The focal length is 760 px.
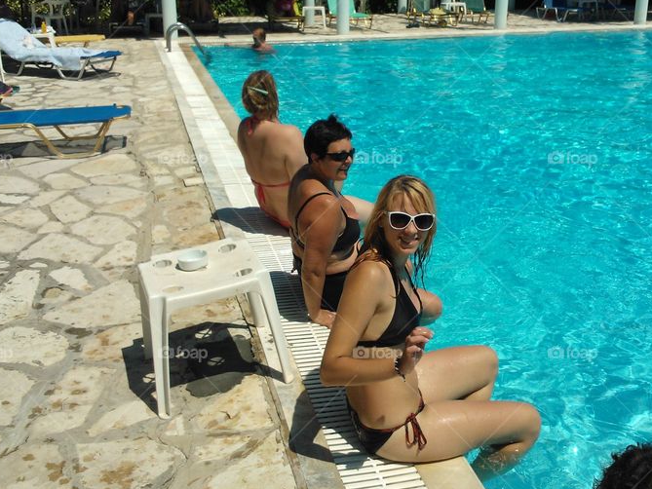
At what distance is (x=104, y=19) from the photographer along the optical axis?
18.8m

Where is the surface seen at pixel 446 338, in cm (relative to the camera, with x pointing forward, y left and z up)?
(526, -84, -65)

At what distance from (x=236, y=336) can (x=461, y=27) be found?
15.5m

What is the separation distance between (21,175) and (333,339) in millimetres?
4851

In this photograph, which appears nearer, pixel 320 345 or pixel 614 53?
pixel 320 345

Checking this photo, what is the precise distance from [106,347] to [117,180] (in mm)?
2875

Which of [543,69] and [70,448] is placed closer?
[70,448]

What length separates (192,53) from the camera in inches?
555

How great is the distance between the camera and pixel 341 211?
3979 mm

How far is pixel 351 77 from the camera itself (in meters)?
13.2

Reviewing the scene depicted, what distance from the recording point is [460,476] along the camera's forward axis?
3.00m

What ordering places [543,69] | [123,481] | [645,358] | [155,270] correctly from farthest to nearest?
[543,69]
[645,358]
[155,270]
[123,481]

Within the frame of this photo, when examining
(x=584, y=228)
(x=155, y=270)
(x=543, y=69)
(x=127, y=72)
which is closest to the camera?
(x=155, y=270)

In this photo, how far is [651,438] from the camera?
425 cm

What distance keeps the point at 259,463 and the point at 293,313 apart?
139 centimetres

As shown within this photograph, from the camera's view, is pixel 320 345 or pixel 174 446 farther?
pixel 320 345

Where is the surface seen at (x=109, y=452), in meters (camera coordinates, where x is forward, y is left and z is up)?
(3.16, 0.87, -0.84)

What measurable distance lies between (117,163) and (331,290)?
142 inches

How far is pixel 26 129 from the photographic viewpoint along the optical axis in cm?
844

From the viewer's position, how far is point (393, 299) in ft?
9.22

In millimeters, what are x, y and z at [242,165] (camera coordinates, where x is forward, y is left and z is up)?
(6948, 761, 724)

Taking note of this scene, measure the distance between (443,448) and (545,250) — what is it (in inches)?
151

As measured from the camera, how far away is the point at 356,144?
9.78 meters
